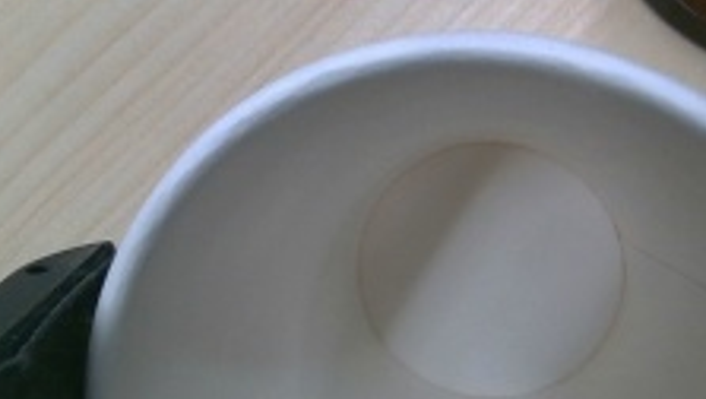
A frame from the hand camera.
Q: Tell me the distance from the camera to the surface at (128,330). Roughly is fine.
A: 7 centimetres
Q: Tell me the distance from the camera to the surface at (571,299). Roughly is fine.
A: 12 centimetres
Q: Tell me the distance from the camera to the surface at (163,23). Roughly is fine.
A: 19 centimetres
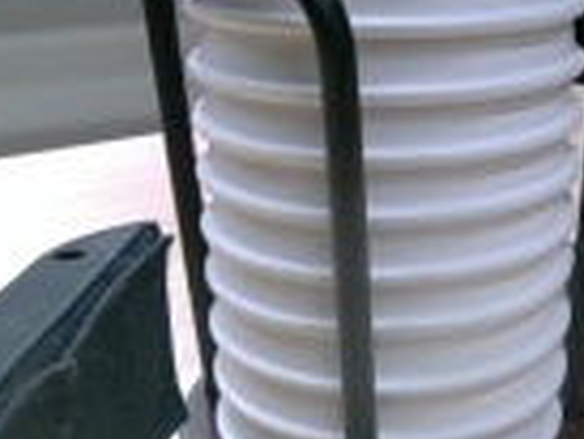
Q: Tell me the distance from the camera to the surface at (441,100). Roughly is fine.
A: 17 centimetres
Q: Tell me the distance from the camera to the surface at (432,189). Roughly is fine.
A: 18 centimetres
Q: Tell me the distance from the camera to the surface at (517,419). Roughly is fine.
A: 20 centimetres
